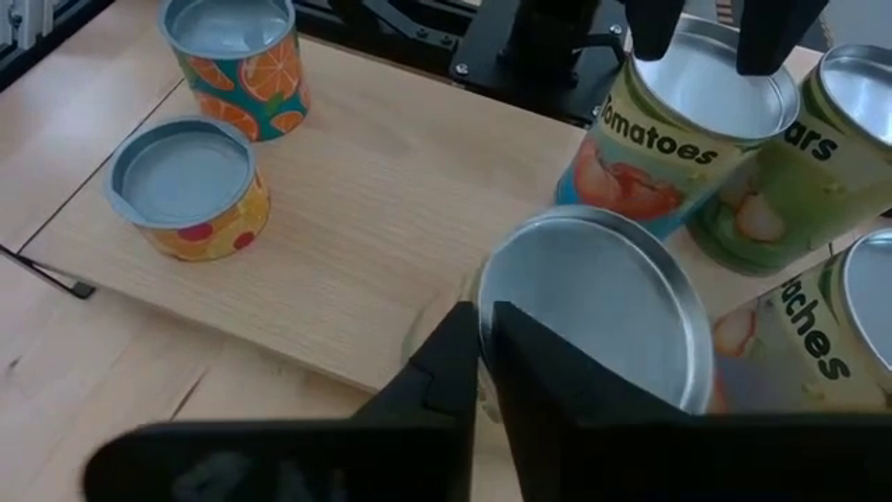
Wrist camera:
<question>Do the fingers need to come up or go down in the wrist cam's view to aim at the blue-grey lid near 181,173?</question>
<answer>Up.</answer>
<question>How far must the arm move sideways so the gripper is aligned with the blue-grey lid near 181,173 (cm)?</question>
<answer>13.7cm left.</answer>
<question>State the up/down offset of the can near 689,116 from the gripper's pointing line in the tool frame. (in cm)</question>
<answer>Looks like 4.4cm up.</answer>
